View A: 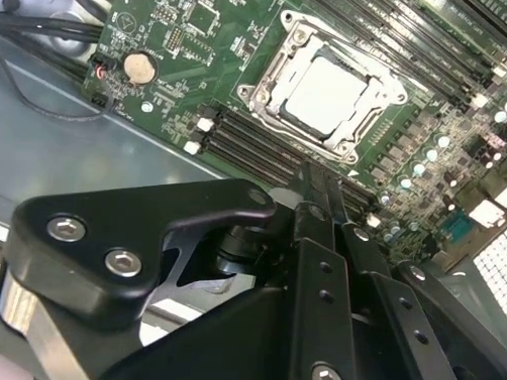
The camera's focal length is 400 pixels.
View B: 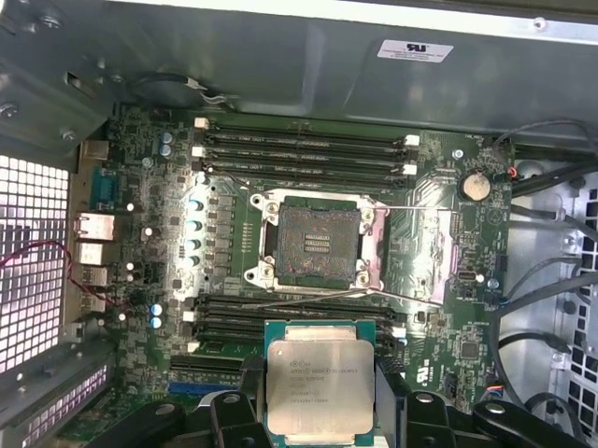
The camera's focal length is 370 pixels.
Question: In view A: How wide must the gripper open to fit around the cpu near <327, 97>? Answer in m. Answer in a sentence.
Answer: To grasp the cpu near <327, 97>, the gripper must open about 0.042 metres.

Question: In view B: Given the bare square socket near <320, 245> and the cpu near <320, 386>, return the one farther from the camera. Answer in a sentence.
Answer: Between the bare square socket near <320, 245> and the cpu near <320, 386>, the greater distance from the camera belongs to the bare square socket.

